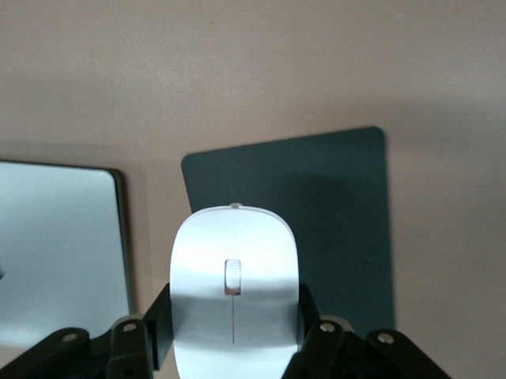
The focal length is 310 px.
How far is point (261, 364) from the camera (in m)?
0.136
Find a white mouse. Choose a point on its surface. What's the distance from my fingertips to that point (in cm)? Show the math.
Where the fingertips would meet: pixel (236, 308), depth ≈ 16.4 cm
White mouse: pixel (234, 266), depth ≈ 12.8 cm
Forward = object depth - fingertip depth = 12.8 - 16.4 = -3.6 cm
Right of the fingertips ≈ 0.2 cm
Down from the fingertips ≈ -3.2 cm
Straight-line distance = sqrt(forward^2 + right^2 + down^2) = sqrt((-3.6)^2 + 0.2^2 + (-3.2)^2) = 4.8 cm
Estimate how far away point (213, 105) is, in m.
0.238
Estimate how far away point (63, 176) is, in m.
0.264
